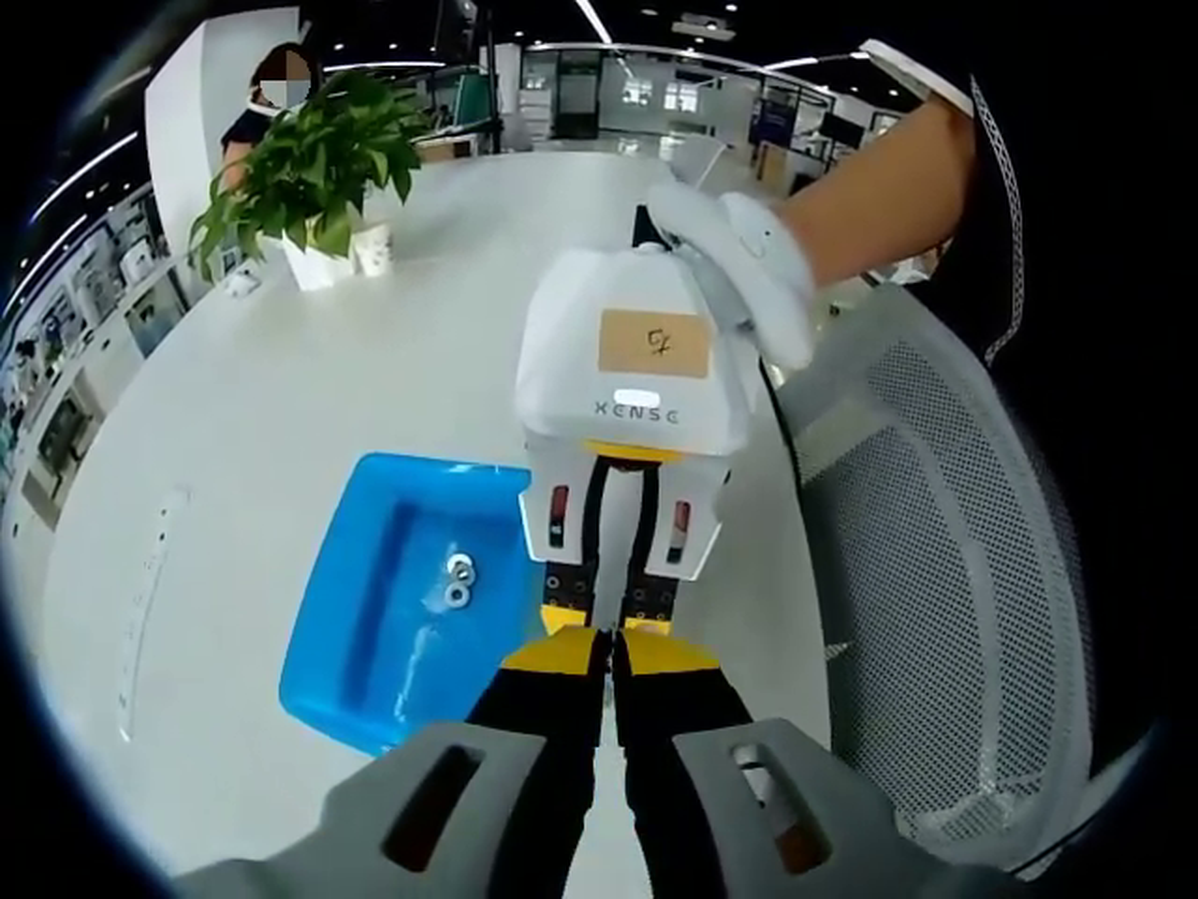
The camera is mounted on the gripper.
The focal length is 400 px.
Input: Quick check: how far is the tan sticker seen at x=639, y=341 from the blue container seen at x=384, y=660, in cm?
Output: 22.5 cm.
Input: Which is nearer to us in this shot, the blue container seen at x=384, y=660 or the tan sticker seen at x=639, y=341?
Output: The tan sticker.
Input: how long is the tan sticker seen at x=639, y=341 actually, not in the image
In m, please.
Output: 0.024 m.
